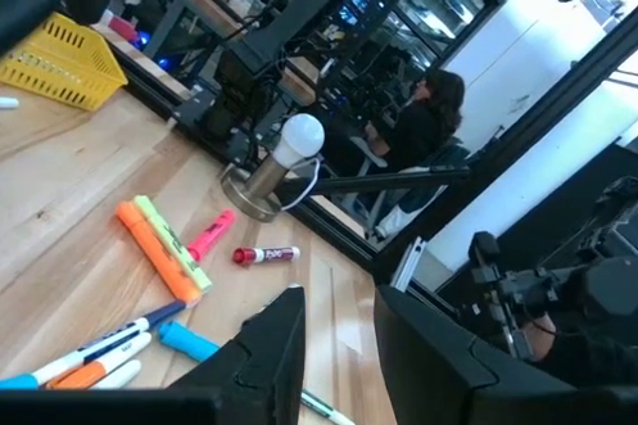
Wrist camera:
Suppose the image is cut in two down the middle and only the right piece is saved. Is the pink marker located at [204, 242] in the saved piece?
no
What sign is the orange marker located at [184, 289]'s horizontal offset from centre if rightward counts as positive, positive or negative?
negative
